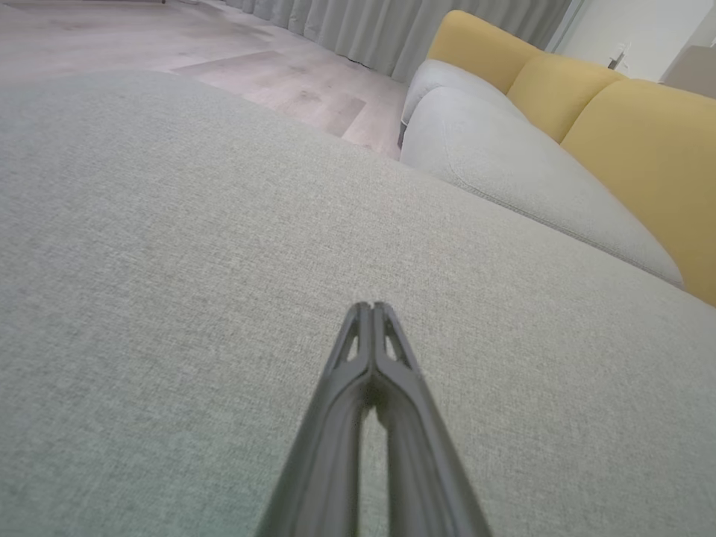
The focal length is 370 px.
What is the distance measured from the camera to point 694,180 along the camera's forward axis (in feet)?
2.679

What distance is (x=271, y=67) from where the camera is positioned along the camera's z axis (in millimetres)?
2086

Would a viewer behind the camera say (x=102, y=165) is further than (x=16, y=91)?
No

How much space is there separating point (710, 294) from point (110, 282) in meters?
0.959

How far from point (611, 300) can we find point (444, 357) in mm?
221

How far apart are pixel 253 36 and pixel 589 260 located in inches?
112.61

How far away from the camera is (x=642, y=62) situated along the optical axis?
169.4cm

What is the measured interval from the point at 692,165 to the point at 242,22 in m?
3.050

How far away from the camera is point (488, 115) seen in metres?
1.089

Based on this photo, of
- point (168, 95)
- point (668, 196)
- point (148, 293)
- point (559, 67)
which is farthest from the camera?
point (559, 67)

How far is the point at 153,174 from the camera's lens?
236mm

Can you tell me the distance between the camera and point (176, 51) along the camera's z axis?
169.0 cm

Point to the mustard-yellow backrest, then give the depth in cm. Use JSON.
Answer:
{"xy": [698, 178], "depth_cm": 80.7}

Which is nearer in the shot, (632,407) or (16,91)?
(632,407)

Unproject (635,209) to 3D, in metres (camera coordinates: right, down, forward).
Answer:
(0.752, -0.161, 0.955)

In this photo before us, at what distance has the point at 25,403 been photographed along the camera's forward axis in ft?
0.411

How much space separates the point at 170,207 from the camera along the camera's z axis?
21.7 cm

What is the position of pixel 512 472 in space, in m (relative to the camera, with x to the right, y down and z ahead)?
(0.072, 0.096, 0.163)
